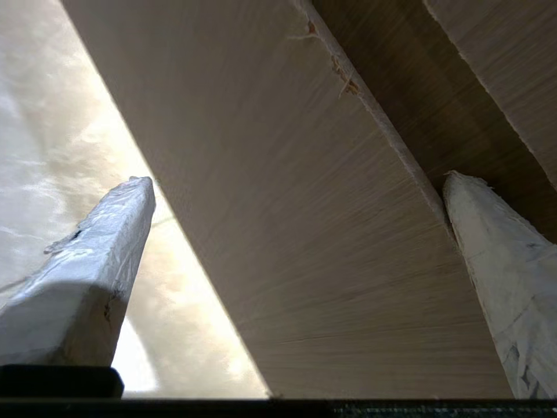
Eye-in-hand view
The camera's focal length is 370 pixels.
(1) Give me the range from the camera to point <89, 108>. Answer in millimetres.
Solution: Roughly 541 mm.
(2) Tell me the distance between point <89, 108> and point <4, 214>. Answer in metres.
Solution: Roughly 0.189 m.
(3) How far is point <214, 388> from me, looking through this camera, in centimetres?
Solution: Roughly 45.8 cm.
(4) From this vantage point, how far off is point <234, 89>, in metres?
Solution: Roughly 0.168 m.
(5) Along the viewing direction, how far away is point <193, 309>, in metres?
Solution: Roughly 0.485 m.
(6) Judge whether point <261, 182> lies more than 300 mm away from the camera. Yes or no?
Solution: No.
